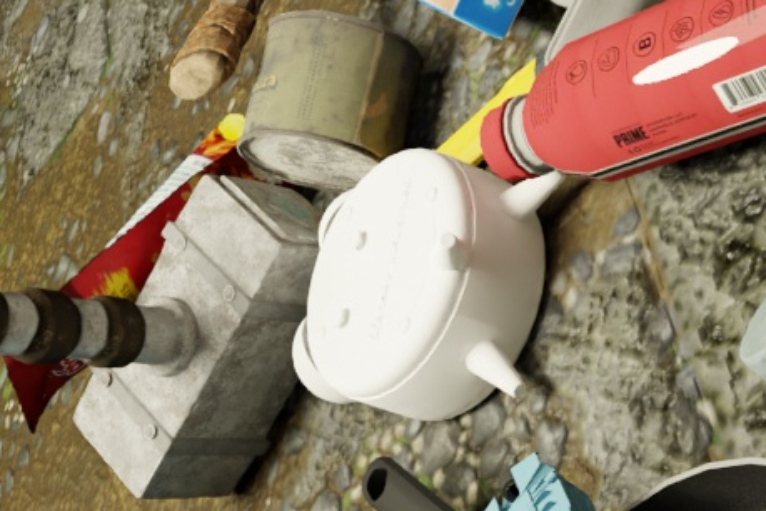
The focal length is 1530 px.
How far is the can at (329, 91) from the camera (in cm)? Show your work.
Opposite edges: (348, 16), (310, 188)
True size ≈ 9.7 cm
Size in the image = √((348 - 310)² + (188 - 16)²) = 176 px
Depth = focal length × true size / size in the image = 1530 × 9.7 / 176 = 84.3 cm
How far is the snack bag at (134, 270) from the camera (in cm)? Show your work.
Opposite edges: (243, 125), (15, 395)
True size ≈ 20.8 cm
Size in the image = √((243 - 15)² + (395 - 125)²) = 353 px
Depth = focal length × true size / size in the image = 1530 × 20.8 / 353 = 90.2 cm
